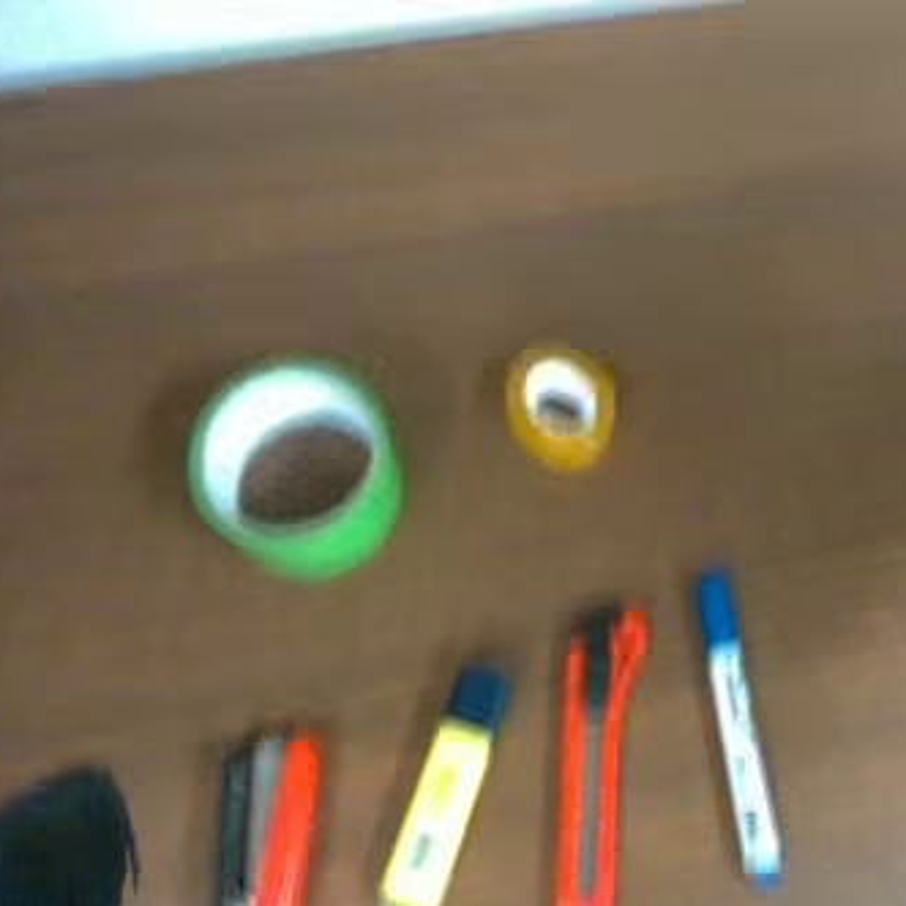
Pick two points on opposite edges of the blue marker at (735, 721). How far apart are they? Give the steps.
True span ≈ 14.7 cm
Edges: (707, 568), (767, 887)
Span in the image = √((767 − 707)² + (887 − 568)²) = 325 px
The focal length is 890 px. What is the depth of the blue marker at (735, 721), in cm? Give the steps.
Distance = focal length × true span ÷ span in the image = 890 × 14.7 ÷ 325 = 40.3 cm
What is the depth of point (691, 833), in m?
0.405
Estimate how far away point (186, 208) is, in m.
0.501
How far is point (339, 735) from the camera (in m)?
0.413
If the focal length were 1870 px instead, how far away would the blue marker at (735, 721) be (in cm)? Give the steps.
Distance = focal length × true span ÷ span in the image = 1870 × 14.7 ÷ 325 = 84.6 cm
